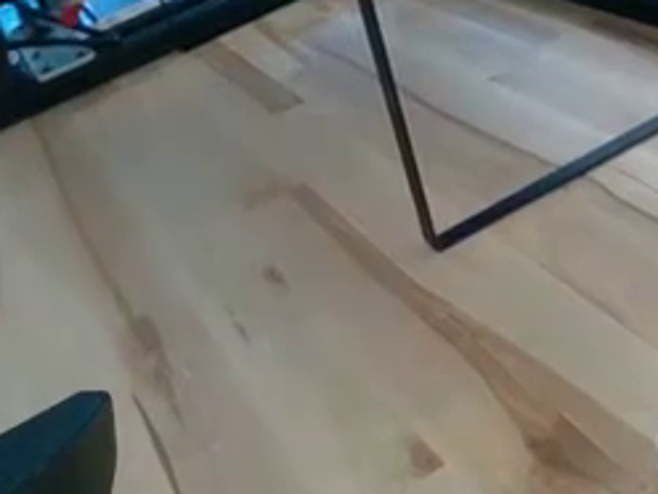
From the look of it, point (439, 232) is 41.0cm from the camera.
Relative to the camera, point (49, 49) sits at a depth of 74.1cm.
Point (3, 277) lies at roughly 50.0cm from the camera.
Seen from the camera, point (120, 410) lies at a depth of 37.0cm.
The camera is separated from point (478, 264) by 38.3cm.
